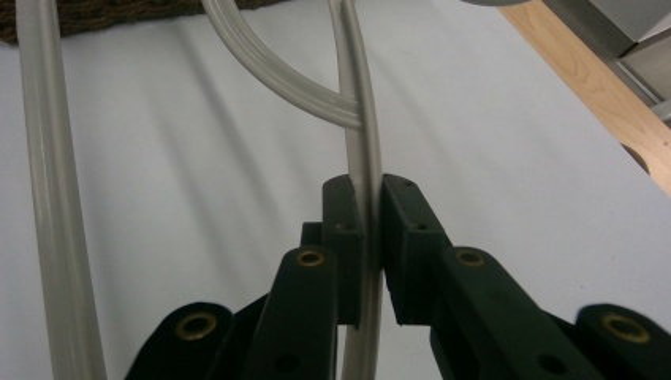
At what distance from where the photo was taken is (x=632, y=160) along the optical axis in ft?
0.993

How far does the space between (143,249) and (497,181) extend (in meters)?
0.257

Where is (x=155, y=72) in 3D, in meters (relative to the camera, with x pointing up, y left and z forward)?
(0.090, 0.137, 0.261)

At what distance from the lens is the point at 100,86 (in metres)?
0.249

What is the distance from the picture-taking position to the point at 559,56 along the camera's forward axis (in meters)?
0.371

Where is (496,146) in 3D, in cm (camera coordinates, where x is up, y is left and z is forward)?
(3.6, -13.3, 28.4)

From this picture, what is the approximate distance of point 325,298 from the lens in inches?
2.40

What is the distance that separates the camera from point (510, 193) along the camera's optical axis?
26.7 cm

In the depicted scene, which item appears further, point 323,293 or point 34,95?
point 34,95

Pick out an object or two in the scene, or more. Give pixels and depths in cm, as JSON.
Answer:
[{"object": "thin bar", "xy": [364, 190], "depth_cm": 9.7}]

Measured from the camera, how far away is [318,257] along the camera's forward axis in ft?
0.240

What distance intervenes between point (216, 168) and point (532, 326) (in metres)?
0.220

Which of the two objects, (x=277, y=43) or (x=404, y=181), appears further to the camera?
(x=277, y=43)

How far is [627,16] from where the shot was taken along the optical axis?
1.313 meters

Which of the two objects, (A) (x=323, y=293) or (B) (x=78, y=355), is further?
(B) (x=78, y=355)

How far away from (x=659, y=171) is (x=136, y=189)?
45.0 centimetres

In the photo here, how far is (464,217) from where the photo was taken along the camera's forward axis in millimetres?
253

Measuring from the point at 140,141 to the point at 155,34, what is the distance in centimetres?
10.0
